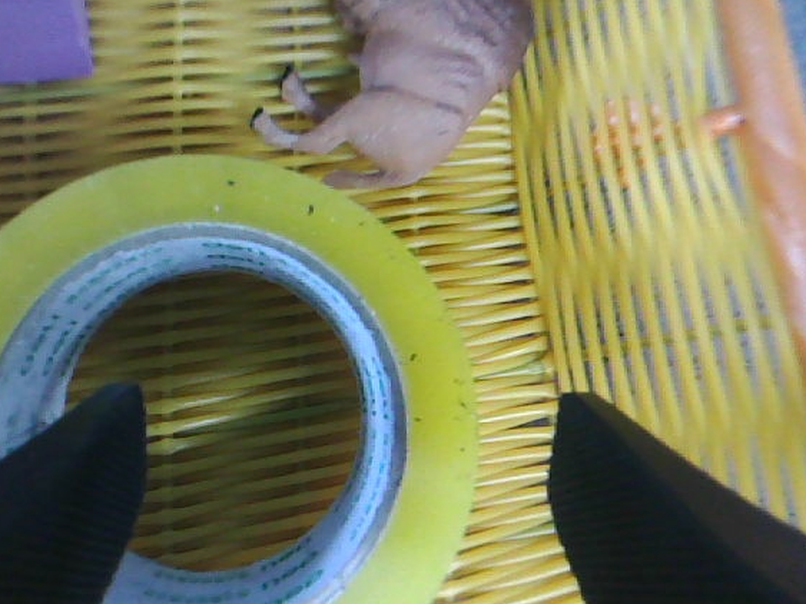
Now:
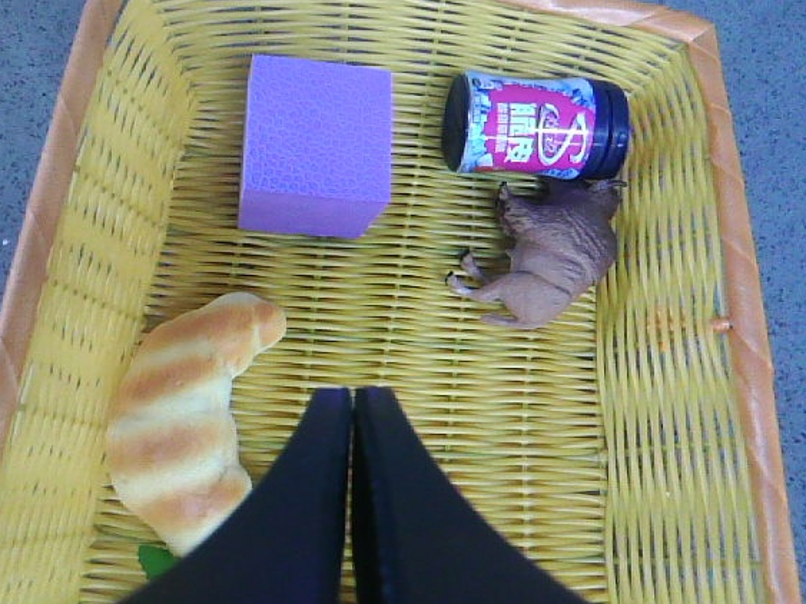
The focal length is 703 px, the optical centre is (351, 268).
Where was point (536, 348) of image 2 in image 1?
[423, 212]
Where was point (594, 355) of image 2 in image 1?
[517, 206]
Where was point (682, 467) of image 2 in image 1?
[677, 367]
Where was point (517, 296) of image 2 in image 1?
[375, 133]
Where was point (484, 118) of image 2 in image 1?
out of view
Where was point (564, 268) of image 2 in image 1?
[447, 69]
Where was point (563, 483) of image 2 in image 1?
[491, 417]
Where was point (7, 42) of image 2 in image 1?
out of view
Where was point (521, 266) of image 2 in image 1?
[377, 80]
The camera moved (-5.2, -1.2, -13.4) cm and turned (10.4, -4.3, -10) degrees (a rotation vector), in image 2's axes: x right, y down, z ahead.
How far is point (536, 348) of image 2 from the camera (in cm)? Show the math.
In image 1: (423, 212)
Lens distortion: small
Without the rotation = (423, 212) rotated by (-10.4, 4.3, 10) degrees = (475, 358)
Shift in x = 475 - 536 = -61 px
Pixels from centre = 475 - 351 = 124 px
Depth = (focal length * move right - pixels from centre * move ahead) / shift = (703 * (-5.2) - 124 * (-13.4)) / (-61) = (-3655.6 - (-1661.6)) / (-61) = -1994 / (-61) = 32.7 cm
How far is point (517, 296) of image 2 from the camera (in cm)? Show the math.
In image 1: (375, 133)
Lens distortion: small
Without the rotation = (375, 133) rotated by (-10.4, 4.3, 10) degrees = (439, 272)
Shift in x = 439 - 517 = -78 px
Pixels from centre = 439 - 351 = 88 px
Depth = (focal length * move right - pixels from centre * move ahead) / shift = (703 * (-5.2) - 88 * (-13.4)) / (-78) = (-3655.6 - (-1179.2)) / (-78) = -2476.4 / (-78) = 31.7 cm
